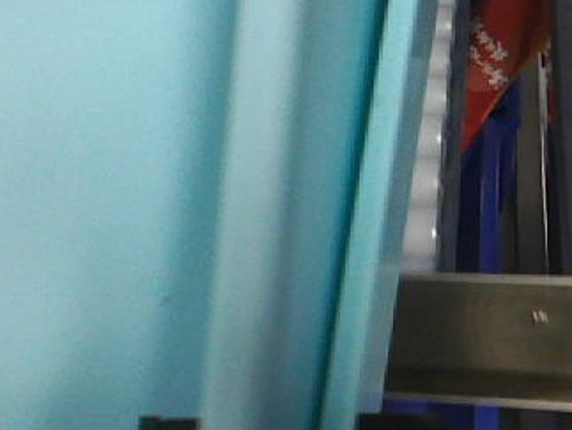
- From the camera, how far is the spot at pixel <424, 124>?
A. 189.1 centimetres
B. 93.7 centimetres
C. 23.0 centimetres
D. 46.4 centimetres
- D. 46.4 centimetres
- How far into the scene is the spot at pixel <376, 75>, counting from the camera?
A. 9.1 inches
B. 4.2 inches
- B. 4.2 inches
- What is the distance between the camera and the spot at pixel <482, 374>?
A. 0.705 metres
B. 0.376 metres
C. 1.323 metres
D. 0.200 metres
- B. 0.376 metres
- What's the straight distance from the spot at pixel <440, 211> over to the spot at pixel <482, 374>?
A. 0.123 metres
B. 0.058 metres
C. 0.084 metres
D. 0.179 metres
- C. 0.084 metres
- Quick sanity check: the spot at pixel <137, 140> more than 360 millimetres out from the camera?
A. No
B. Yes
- A. No
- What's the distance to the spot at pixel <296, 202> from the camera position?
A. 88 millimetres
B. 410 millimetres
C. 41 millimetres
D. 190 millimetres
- A. 88 millimetres
